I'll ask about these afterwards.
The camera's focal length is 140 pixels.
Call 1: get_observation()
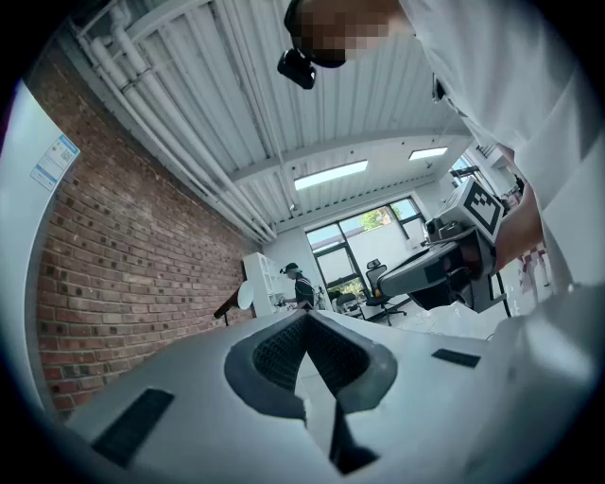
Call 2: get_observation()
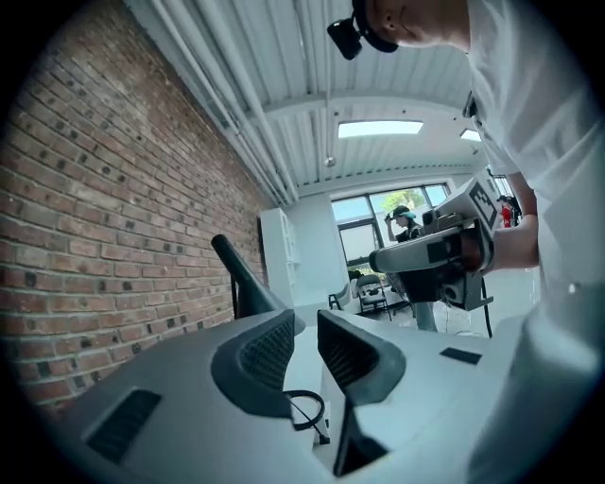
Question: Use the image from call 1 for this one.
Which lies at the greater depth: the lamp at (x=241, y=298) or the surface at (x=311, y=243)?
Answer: the surface at (x=311, y=243)

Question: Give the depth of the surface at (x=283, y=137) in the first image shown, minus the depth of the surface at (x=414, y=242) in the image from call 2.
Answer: 4.7 ft

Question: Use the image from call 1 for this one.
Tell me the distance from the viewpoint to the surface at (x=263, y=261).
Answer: 7.2 ft

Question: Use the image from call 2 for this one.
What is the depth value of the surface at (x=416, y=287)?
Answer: 0.5 ft

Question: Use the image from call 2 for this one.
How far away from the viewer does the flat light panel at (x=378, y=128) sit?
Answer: 4.3 ft

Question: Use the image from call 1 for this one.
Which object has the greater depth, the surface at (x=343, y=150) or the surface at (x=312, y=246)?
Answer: the surface at (x=312, y=246)

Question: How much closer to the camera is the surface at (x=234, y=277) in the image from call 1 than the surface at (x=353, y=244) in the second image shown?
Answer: 4.1 ft

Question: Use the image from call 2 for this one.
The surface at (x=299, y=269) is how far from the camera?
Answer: 9.2 ft

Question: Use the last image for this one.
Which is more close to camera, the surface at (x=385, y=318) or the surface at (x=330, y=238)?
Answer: the surface at (x=385, y=318)

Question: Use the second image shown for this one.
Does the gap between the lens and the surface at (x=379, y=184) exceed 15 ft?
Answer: no

